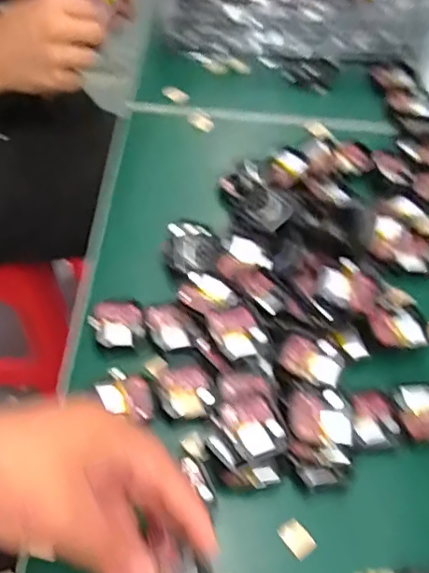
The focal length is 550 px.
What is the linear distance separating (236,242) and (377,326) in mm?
126

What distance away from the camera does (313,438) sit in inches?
13.80

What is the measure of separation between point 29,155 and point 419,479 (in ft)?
1.990

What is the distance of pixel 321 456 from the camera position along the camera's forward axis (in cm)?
34.7

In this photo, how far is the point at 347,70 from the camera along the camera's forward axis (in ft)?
2.103

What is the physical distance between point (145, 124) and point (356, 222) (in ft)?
0.818

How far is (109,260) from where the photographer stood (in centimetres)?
58.0

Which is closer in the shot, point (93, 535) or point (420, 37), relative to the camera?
point (93, 535)

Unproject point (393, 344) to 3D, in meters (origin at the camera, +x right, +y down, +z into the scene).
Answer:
(0.127, 0.045, 0.411)

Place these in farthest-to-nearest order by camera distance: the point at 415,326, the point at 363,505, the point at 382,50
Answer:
the point at 382,50 → the point at 415,326 → the point at 363,505

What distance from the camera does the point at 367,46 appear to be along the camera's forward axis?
0.628 meters

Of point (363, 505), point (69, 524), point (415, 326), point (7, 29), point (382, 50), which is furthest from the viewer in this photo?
point (382, 50)

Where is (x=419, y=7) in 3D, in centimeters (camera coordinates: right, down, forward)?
(19.1, -25.8, 60.9)

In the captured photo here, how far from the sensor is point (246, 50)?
24.88 inches

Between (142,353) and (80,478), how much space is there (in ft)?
0.560

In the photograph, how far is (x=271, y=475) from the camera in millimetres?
347

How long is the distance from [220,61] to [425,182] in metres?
0.254

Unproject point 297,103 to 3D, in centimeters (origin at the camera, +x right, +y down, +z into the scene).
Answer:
(8.4, -18.6, 64.1)

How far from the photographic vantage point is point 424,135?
1.893 ft

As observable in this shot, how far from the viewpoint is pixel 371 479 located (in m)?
0.369

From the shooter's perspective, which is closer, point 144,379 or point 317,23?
point 144,379

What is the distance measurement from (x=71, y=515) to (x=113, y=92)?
540mm

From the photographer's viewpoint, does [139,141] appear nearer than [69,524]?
No
